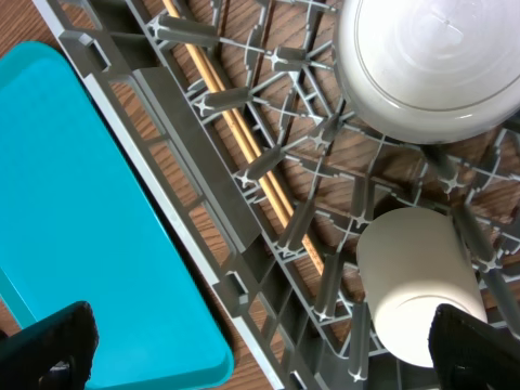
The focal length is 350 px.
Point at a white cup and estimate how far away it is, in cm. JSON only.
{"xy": [417, 272], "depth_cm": 18.7}
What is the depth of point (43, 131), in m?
0.374
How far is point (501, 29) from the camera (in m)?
0.149
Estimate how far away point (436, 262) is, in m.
0.189
